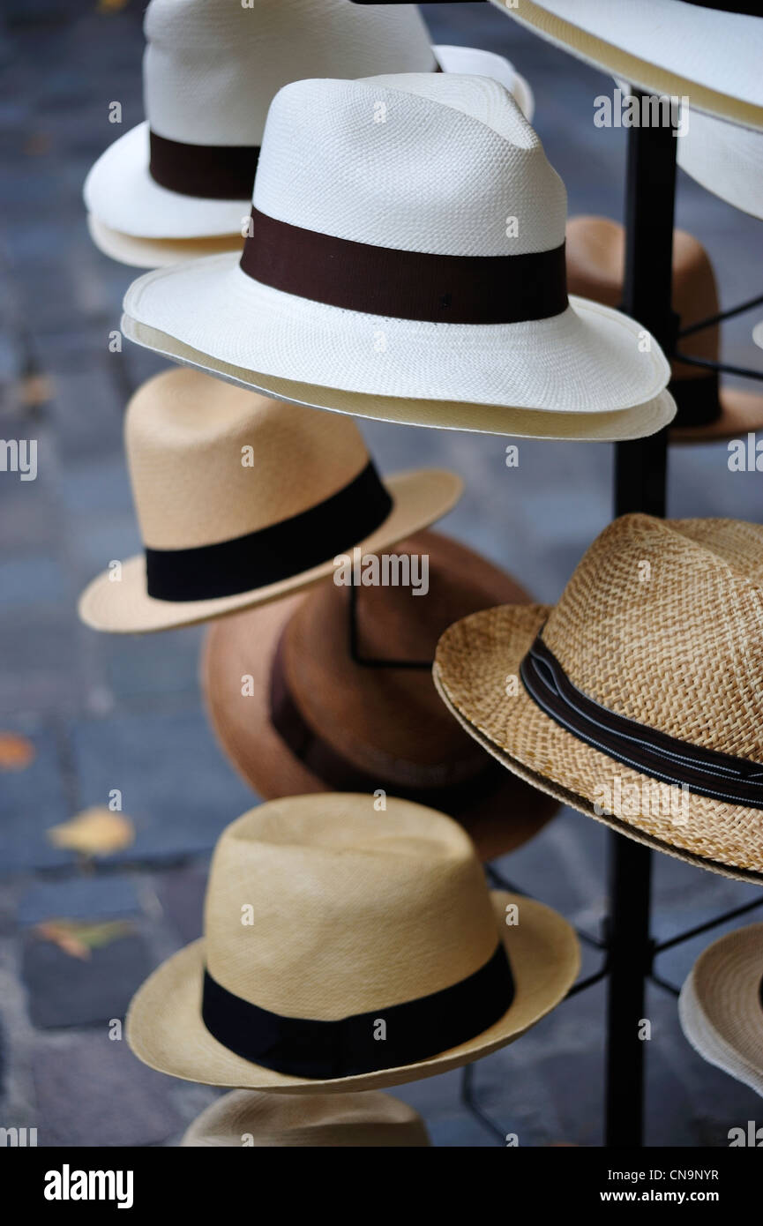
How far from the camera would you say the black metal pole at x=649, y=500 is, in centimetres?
approx. 149.9 centimetres
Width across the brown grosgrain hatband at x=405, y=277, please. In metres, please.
approx. 0.037 metres
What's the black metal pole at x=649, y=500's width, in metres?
approx. 0.031 metres
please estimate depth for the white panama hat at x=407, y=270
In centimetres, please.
approx. 121.2 centimetres
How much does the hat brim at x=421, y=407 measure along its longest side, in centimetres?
approx. 31.6 centimetres
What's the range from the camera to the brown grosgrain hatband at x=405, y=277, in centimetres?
approx. 121.3 centimetres
